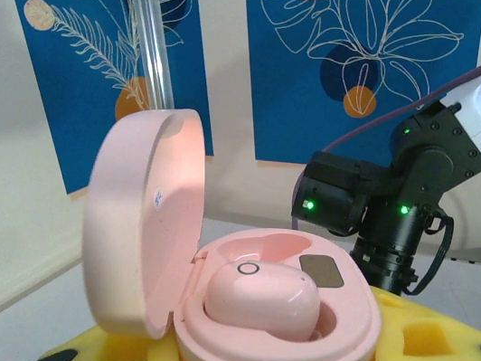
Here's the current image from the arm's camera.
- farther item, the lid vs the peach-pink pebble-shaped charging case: the lid
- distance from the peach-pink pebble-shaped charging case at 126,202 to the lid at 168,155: 29 mm
